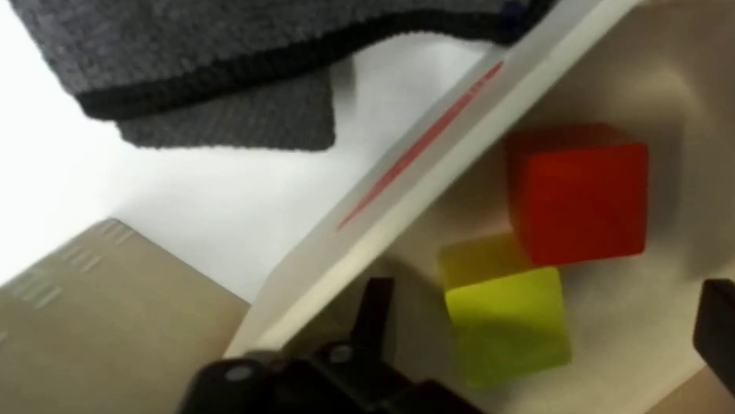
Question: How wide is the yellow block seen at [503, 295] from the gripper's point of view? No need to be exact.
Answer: 0.03 metres.

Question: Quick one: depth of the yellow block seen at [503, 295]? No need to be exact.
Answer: 0.15 metres.

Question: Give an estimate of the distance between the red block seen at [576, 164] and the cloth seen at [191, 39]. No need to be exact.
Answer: 0.08 metres.

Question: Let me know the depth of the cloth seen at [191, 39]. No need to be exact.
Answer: 0.10 metres.

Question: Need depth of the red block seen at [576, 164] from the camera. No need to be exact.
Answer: 0.13 metres.

